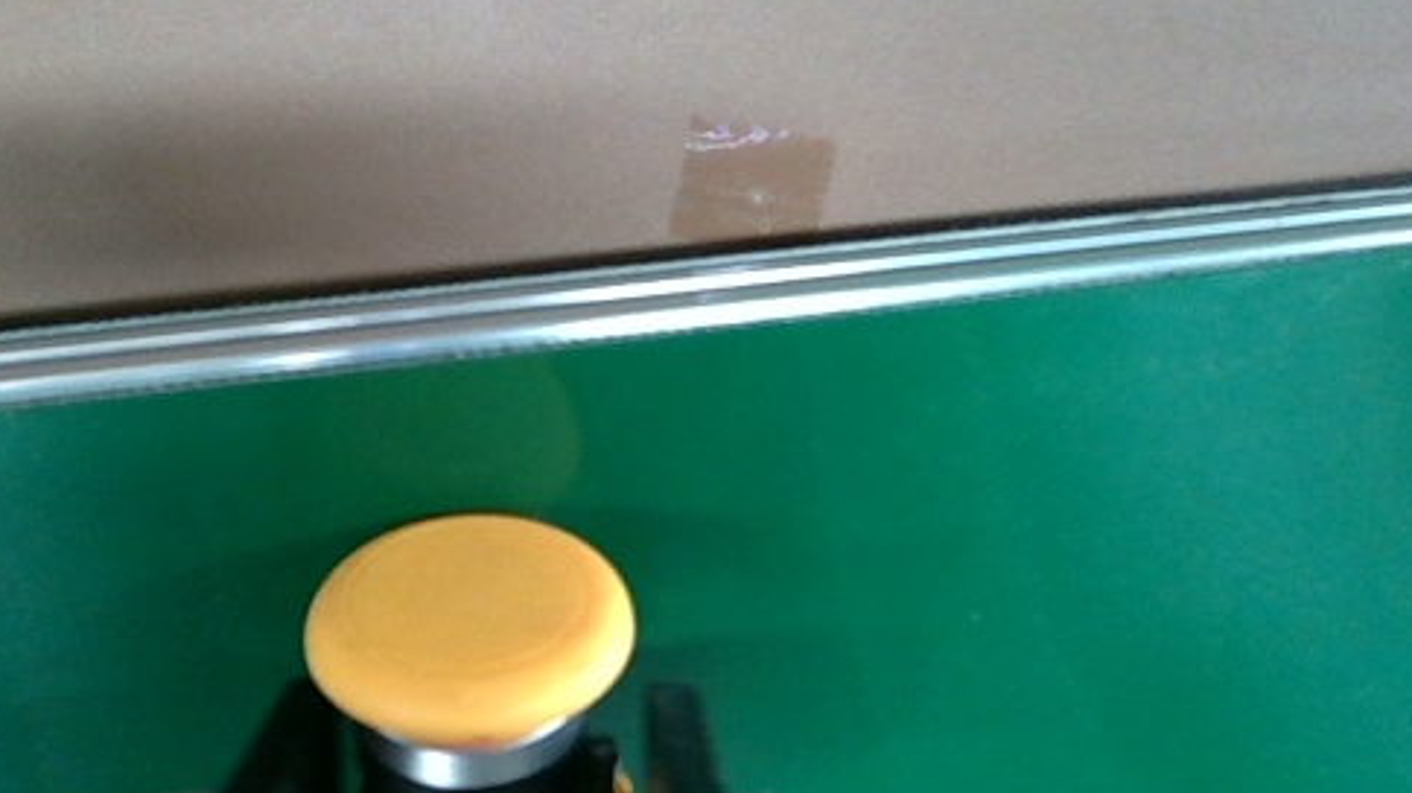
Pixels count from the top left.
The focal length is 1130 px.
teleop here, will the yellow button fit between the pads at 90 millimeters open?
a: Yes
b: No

a

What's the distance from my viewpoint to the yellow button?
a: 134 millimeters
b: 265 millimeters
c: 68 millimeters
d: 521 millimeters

a

